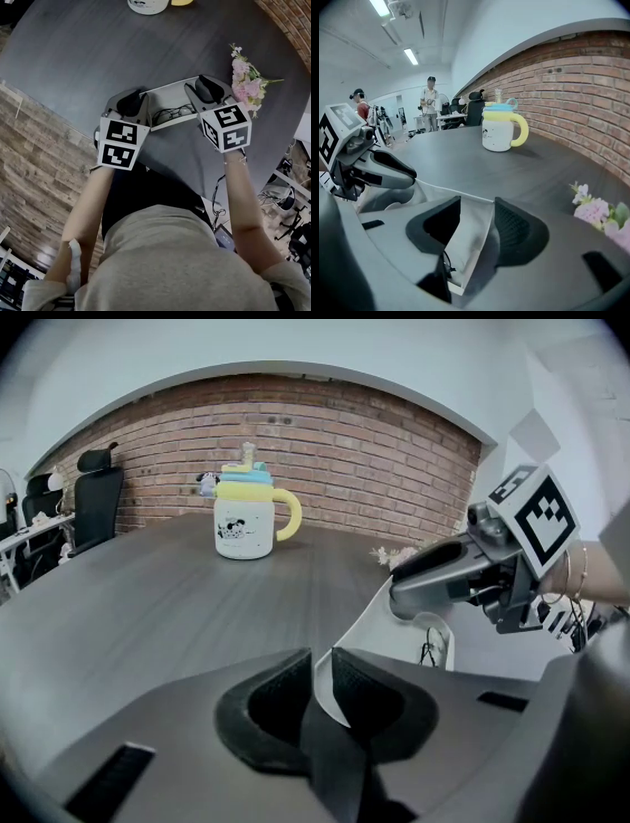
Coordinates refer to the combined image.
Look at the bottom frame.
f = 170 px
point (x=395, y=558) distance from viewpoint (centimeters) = 34.1
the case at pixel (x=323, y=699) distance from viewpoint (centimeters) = 12.0
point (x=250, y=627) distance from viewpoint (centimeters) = 17.0
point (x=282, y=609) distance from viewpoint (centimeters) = 20.4
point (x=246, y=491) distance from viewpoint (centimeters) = 25.8
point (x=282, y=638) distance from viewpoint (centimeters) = 16.6
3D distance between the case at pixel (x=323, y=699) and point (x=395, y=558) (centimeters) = 30.6
